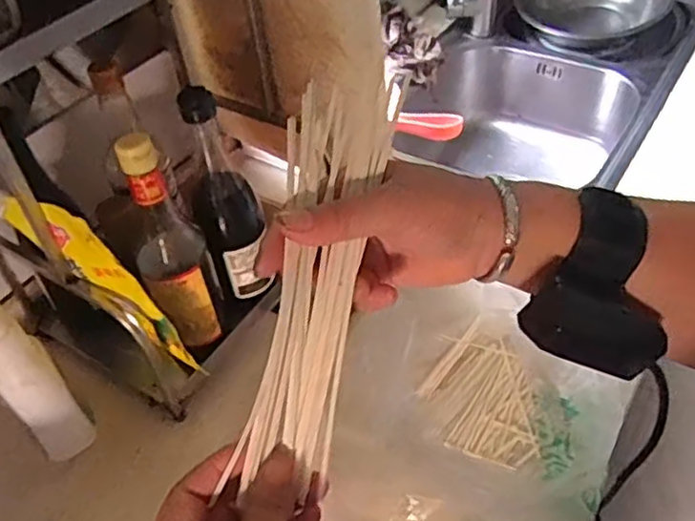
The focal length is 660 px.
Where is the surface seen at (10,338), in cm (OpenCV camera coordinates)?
(-27.8, 6.4, 54.2)

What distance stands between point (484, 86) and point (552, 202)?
90.5 cm

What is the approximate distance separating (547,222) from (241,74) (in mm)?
521

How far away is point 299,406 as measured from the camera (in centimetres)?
31.9

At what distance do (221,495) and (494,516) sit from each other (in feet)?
1.048

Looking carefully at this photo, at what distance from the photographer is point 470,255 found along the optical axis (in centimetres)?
33.6

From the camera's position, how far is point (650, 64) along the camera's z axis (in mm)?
1063

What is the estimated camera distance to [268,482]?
297 mm

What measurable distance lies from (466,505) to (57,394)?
1.207 ft

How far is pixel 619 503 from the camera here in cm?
126.2

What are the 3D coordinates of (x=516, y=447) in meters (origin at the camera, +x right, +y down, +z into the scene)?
(0.154, 0.169, 0.597)

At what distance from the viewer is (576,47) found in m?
1.139

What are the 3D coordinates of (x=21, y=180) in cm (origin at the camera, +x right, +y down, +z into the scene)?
(-24.3, -5.9, 49.0)

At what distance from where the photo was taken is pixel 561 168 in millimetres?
1173

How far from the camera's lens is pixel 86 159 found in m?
0.732

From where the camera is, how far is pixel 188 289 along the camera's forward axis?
60.1 cm

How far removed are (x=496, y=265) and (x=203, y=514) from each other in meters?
0.187

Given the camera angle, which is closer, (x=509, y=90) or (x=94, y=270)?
(x=94, y=270)

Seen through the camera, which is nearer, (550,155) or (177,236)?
(177,236)

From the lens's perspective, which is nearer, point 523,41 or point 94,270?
point 94,270

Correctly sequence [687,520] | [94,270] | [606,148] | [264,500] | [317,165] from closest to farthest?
[264,500]
[317,165]
[94,270]
[606,148]
[687,520]

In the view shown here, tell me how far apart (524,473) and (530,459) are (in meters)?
0.015

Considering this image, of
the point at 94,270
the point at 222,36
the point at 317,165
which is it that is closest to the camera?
the point at 317,165
